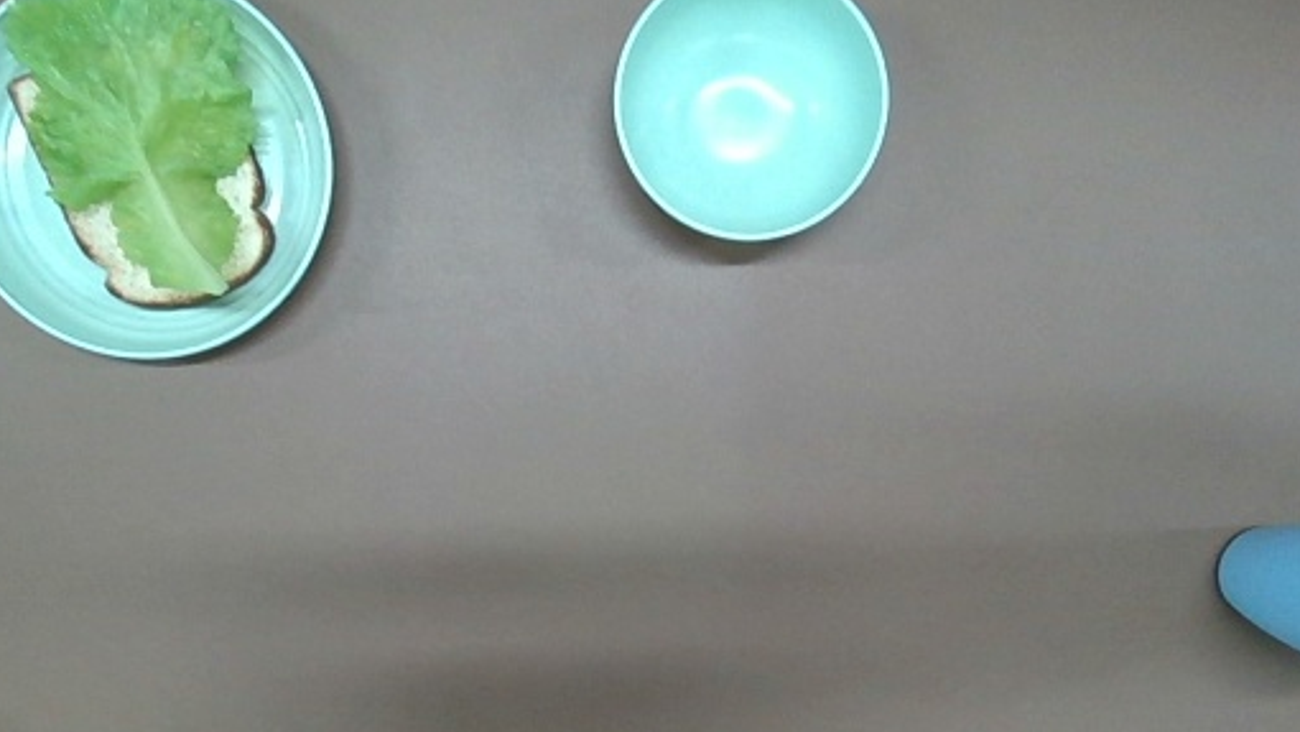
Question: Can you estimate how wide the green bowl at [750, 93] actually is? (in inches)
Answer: 5.3 inches

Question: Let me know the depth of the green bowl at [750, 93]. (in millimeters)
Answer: 523 millimeters

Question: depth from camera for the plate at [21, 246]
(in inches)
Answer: 20.6 inches

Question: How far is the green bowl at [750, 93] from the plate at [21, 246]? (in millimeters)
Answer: 396 millimeters

